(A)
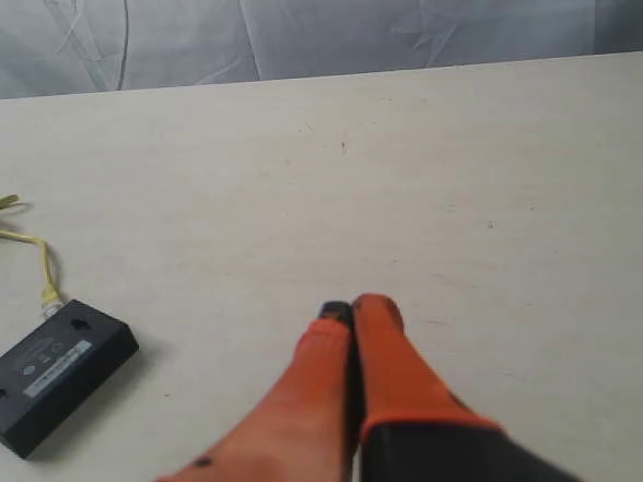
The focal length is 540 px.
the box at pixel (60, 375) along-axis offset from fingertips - 0.16 m
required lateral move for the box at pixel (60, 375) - Left
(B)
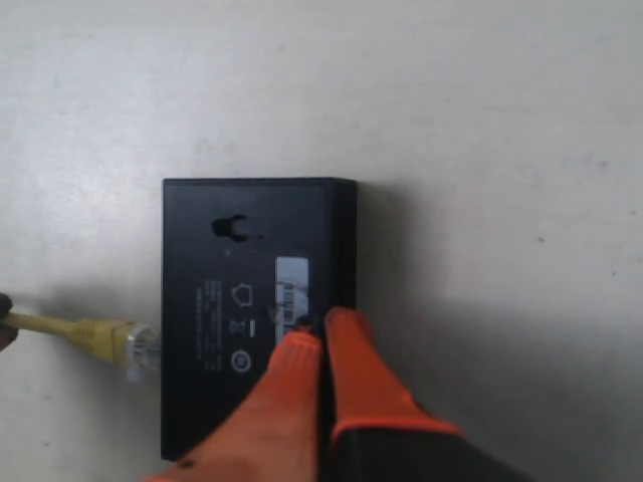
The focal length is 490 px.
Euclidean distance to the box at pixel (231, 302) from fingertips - 0.03 m
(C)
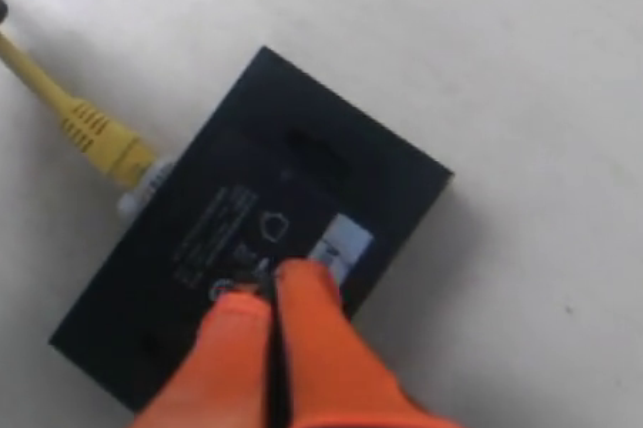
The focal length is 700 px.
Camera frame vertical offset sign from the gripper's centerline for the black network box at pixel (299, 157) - Up
